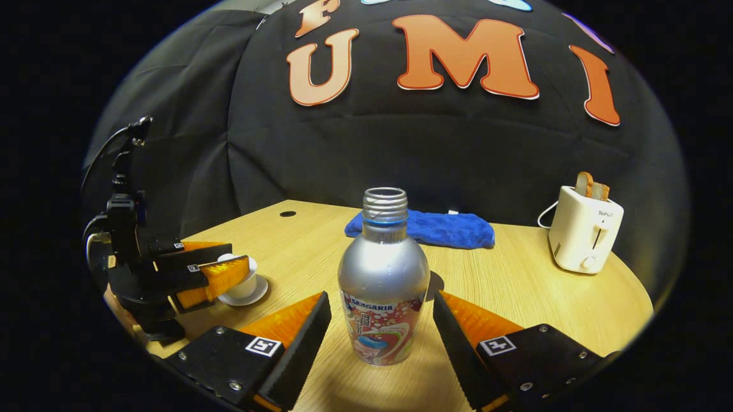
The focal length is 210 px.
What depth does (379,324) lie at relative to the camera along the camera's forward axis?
0.10 meters

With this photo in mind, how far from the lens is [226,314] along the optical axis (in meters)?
0.18

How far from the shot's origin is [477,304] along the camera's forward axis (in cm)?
20.1

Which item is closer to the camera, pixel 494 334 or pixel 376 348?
pixel 494 334

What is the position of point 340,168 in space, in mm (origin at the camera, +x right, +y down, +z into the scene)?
(-72, -117, 549)

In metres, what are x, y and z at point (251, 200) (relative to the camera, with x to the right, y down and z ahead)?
(-0.425, -0.022, 0.670)

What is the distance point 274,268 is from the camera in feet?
0.97

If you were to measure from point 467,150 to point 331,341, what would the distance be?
45.3cm

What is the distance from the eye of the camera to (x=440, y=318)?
112 mm

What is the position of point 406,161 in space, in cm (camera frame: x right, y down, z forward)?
(9.4, -12.0, 46.4)

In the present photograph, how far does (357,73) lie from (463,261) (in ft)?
1.76

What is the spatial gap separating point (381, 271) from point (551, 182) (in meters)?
0.49

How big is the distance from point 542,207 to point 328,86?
25.95 inches

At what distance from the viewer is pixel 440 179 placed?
1.466 ft

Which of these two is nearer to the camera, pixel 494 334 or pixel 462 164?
pixel 494 334

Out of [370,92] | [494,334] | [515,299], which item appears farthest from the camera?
[370,92]

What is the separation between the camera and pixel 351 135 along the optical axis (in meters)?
0.50

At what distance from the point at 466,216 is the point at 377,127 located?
31.2cm

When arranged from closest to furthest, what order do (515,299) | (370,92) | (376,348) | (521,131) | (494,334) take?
(494,334) < (376,348) < (515,299) < (521,131) < (370,92)

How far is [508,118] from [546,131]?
10.0 cm

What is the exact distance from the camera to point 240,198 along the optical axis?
68.0cm

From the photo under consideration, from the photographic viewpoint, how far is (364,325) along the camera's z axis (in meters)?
0.10
